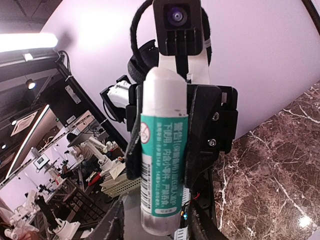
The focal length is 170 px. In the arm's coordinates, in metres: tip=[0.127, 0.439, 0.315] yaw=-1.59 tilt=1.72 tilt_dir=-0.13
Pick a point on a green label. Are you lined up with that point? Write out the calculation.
Green label: at (162, 160)
Where the gripper would land if it went straight down: (155, 207)
Offset right in the picture ≈ 0.024 m
Offset up in the picture ≈ -0.008 m (measured in the arm's xy plane; from this camera angle, the point appears above the landing spot)
Picture right, in the arm's axes = (cos(yaw), sin(yaw)) = (cos(-1.59), sin(-1.59)) = (-0.019, -1.000)
Picture up, in the arm's axes = (-sin(yaw), cos(yaw)) = (1.000, -0.019)
Move = offset right × picture right + offset up × picture up = 0.024 × (-0.019, -1.000) + (-0.008) × (1.000, -0.019) = (-0.008, -0.024) m
Goal = tip + move = (0.127, 0.439) + (-0.008, -0.024) = (0.119, 0.415) m
Length of the move = √((-0.008)² + (-0.024)²) = 0.025 m
Lined up (within 0.02 m)? 0.025 ≥ 0.02, so no
